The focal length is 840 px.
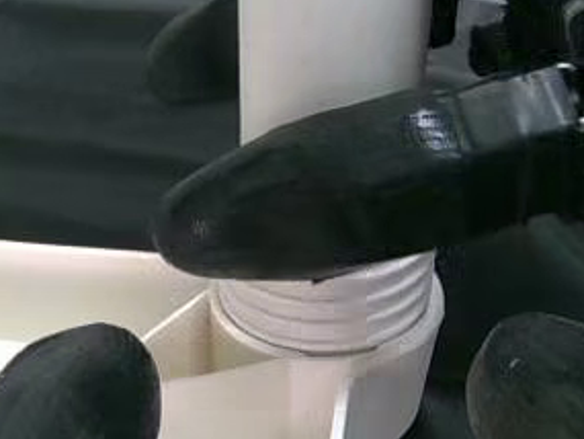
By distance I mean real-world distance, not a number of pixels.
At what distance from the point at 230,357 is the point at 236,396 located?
0.038ft

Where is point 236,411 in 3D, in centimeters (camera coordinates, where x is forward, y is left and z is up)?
(17.3, 1.2, -4.1)

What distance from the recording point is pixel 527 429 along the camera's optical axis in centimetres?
8.4

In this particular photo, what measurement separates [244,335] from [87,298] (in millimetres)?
51

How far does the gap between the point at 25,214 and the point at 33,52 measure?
0.139 meters

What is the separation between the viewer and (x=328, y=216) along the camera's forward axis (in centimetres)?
12.7

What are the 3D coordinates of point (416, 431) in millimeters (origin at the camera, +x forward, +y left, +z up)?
(197, -30, -51)

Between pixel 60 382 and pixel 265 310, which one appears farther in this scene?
pixel 265 310

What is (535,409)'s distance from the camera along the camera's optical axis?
82mm

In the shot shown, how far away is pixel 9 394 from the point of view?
0.244 ft

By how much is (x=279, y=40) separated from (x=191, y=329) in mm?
69

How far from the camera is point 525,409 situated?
0.085 m

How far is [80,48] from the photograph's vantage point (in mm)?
389

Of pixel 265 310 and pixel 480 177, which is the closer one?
pixel 480 177

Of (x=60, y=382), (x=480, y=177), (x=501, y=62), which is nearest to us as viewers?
(x=60, y=382)

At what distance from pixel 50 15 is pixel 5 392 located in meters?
0.376

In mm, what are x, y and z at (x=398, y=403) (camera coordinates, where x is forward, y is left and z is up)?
(185, -24, -41)

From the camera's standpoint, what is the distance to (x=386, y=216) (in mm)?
127

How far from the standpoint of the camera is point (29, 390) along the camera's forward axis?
75mm

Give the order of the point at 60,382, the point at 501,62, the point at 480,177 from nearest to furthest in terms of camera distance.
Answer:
the point at 60,382, the point at 480,177, the point at 501,62

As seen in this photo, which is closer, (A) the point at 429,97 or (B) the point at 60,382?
(B) the point at 60,382

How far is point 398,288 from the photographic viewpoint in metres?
0.171
